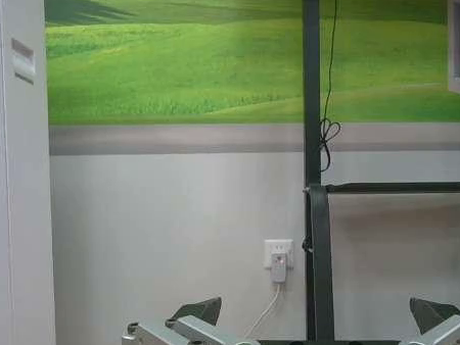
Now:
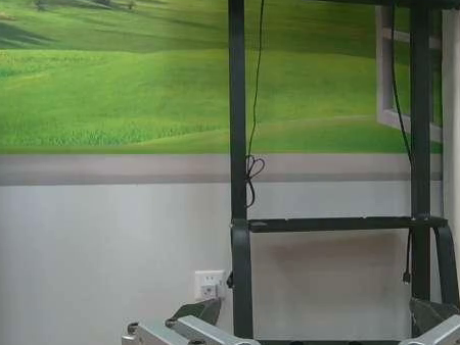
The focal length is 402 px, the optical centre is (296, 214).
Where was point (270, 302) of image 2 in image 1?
[339, 272]
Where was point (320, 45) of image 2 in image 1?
[390, 12]
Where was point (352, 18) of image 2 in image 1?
out of view
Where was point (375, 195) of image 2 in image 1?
[446, 164]
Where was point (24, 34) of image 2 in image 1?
[105, 9]
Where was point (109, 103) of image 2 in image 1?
[184, 74]
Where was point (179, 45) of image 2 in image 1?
[250, 15]
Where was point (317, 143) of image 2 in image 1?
[387, 111]
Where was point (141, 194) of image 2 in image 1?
[213, 163]
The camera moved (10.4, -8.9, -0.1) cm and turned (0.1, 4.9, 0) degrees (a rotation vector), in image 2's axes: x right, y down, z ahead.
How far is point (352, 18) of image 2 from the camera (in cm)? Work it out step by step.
Same point in image 1: out of view, so can't triangulate
Estimated depth ≈ 120.2 cm
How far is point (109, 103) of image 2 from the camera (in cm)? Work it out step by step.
Same point in image 1: (184, 74)
Lens distortion: small
Without the rotation = (184, 74) rotated by (-0.1, -4.9, 0) degrees = (146, 71)
Parallax in x = 146 - 109 = 37 px
Pixels from centre = 146 - 296 = -150 px
Depth = (focal length × move right - pixels from centre × move ahead) / parallax = (402 × 10.4 - (-150) × (-0.1)) / 37 = (4180.8 - 15) / 37 = 4165.8 / 37 = 112.6 cm
